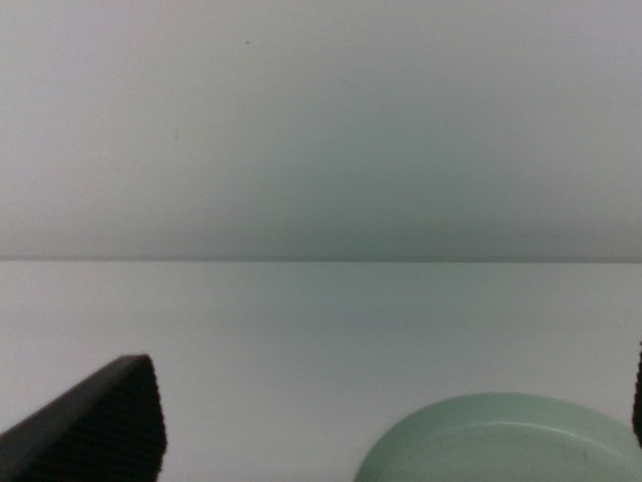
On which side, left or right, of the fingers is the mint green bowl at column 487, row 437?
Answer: Right.
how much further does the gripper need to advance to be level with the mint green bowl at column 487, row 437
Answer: 23.0 cm.
